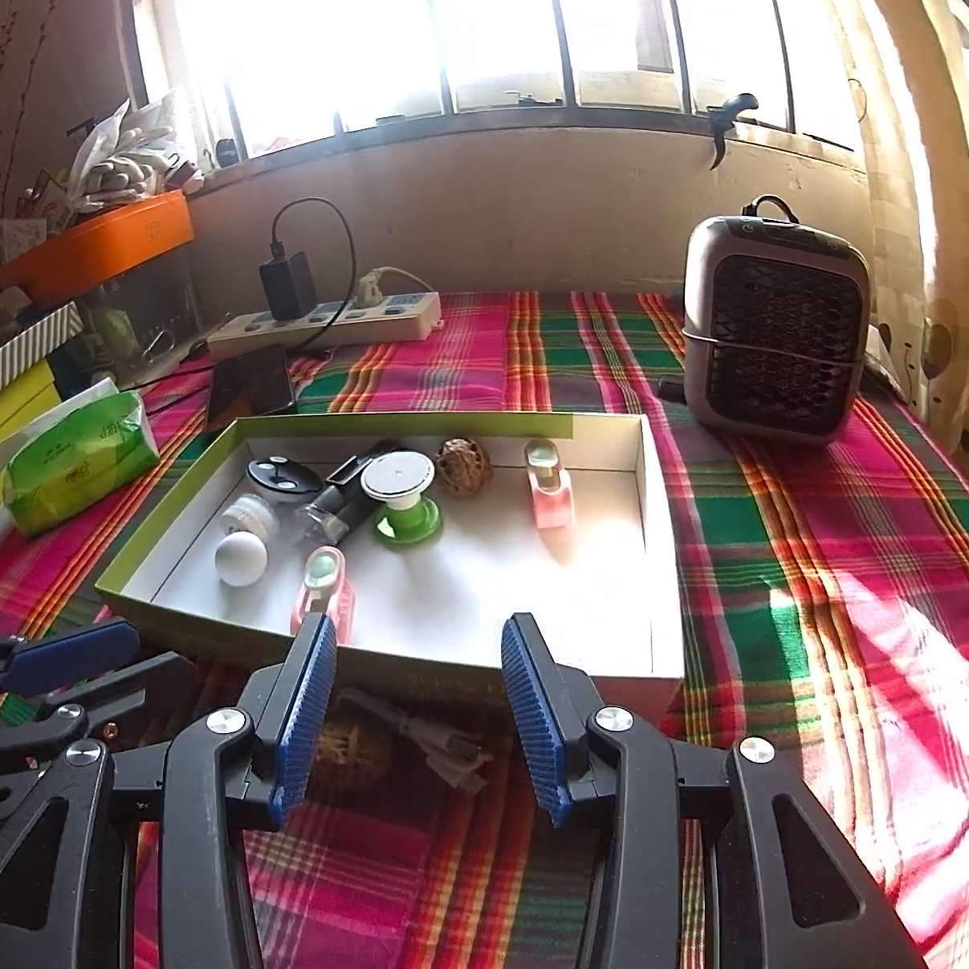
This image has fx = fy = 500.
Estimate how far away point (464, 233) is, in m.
0.517
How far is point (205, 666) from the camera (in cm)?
19.5
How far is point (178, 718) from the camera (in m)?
0.176
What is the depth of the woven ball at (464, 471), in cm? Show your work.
Real span: about 2.9 cm
Edges: (464, 438), (464, 497)
Apparent span = 497 - 438 = 59 px
Distance from the camera = focal length * real span / apparent span = 500 * 2.9 / 59 = 24.6 cm
